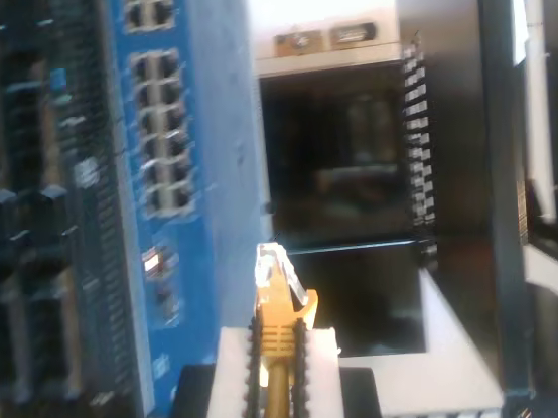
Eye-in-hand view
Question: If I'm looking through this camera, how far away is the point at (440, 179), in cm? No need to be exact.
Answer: Approximately 47 centimeters

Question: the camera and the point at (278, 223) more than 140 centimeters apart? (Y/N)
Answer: N

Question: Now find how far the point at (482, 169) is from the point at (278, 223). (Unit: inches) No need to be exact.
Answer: Approximately 30 inches

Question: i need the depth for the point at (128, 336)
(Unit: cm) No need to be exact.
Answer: Approximately 34 centimeters

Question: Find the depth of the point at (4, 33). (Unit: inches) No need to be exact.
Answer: Approximately 13 inches

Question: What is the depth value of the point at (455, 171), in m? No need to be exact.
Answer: Approximately 0.41 meters

